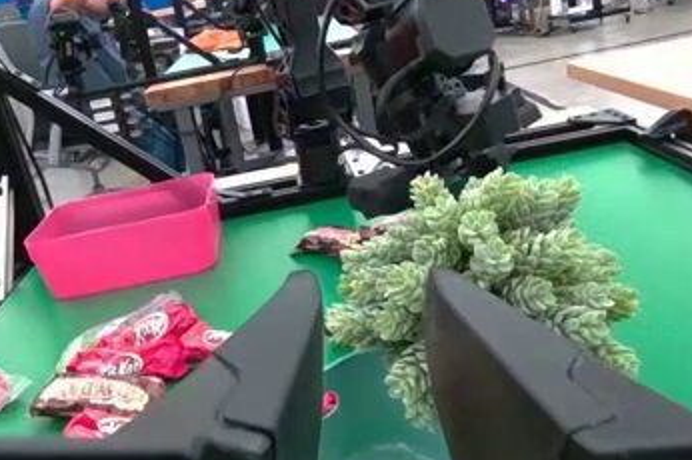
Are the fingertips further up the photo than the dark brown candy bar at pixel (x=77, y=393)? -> yes
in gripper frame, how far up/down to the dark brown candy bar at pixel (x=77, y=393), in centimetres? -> down: 22.7
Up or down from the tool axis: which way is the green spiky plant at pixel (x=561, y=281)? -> down
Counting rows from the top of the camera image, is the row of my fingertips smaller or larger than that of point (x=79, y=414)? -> smaller
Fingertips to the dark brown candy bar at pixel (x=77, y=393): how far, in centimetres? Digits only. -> 39.6
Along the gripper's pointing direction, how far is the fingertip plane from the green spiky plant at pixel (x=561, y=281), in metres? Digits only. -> 0.179
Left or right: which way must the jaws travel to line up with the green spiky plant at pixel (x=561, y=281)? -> right
